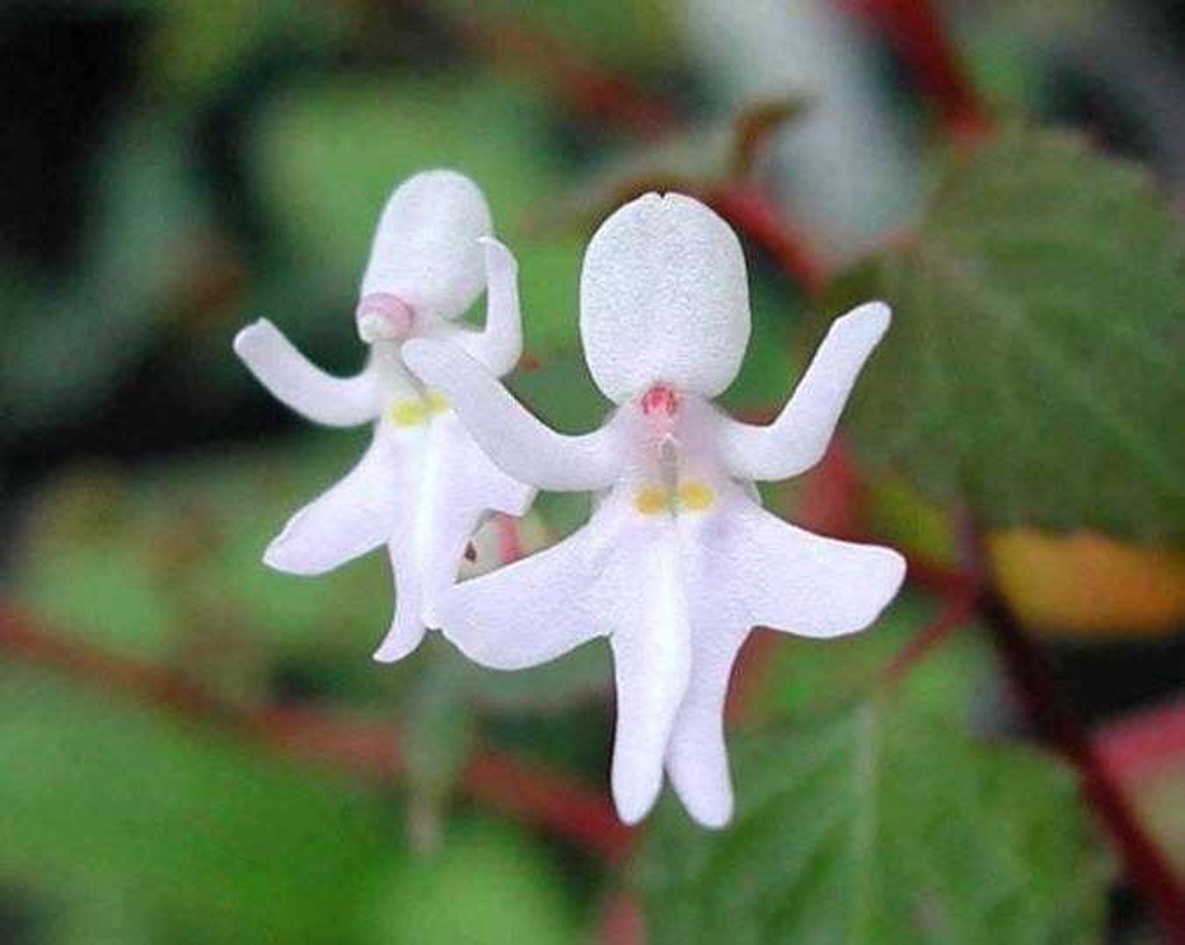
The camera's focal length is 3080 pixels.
Input: distance from camera to the green leaf at (878, 845)?
[A] 117 mm
[B] 237 mm
Output: [A] 117 mm
Input: distance from camera to pixel (1101, 295)?
[A] 75 mm
[B] 114 mm
Output: [B] 114 mm
Input: distance from camera to pixel (325, 545)?
[A] 95 mm
[B] 196 mm
Output: [A] 95 mm
Input: distance from camera to pixel (1019, 269)?
[A] 117 mm
[B] 58 mm
Output: [A] 117 mm
